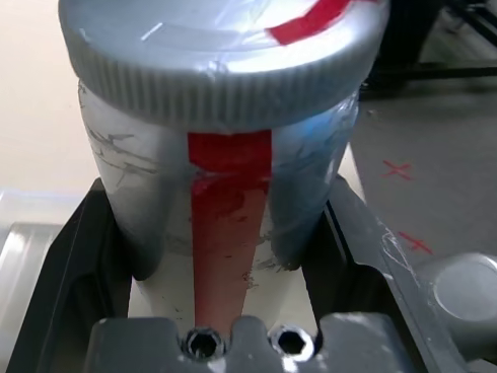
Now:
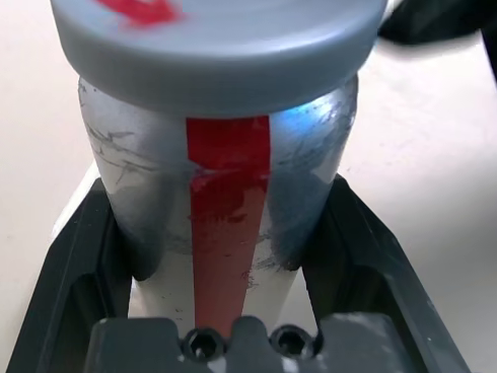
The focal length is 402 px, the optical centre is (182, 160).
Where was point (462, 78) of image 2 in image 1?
hidden
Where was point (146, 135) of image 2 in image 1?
moved
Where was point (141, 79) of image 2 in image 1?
on the gripper
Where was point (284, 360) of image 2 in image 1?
on the gripper
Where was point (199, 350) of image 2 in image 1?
on the gripper
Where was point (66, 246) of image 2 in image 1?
on the gripper
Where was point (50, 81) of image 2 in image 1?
out of view
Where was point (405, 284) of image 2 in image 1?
on the gripper
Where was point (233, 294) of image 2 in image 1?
on the gripper
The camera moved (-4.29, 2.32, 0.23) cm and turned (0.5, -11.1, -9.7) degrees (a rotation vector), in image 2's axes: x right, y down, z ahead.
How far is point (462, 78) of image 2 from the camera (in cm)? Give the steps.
Same point in image 1: hidden, so can't triangulate
Depth by eye ~ 37.6 cm
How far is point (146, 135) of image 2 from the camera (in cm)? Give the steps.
Same point in image 1: it moved, so can't triangulate
Depth by eye ~ 7.3 cm
